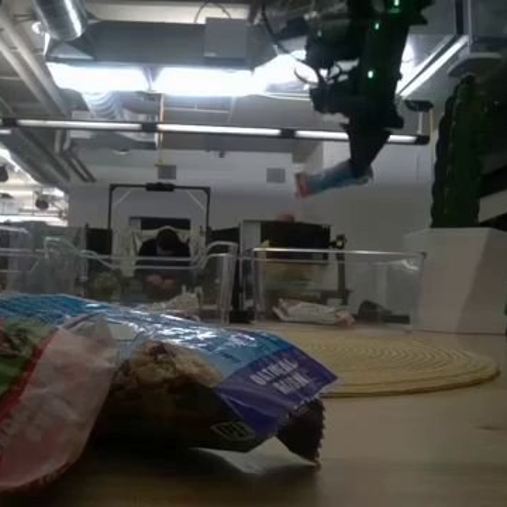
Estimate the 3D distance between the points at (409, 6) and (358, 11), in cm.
6.7
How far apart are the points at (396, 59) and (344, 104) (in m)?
0.111
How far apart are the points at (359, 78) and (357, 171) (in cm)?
12.3
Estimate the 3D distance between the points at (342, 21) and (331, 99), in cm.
14.3
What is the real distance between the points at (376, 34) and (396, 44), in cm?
2.8
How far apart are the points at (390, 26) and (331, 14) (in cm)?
10.7
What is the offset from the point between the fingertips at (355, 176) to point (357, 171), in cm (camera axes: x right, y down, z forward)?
-0.2, -0.6, -1.0
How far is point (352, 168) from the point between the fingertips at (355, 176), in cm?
1.5
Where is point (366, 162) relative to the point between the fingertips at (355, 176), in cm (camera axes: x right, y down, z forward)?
0.9, -1.6, -2.0
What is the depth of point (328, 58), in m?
0.656
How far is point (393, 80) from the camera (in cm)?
60.3
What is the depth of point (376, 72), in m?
0.598
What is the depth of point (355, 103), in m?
0.555
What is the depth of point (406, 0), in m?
0.591
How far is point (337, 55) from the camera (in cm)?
64.3
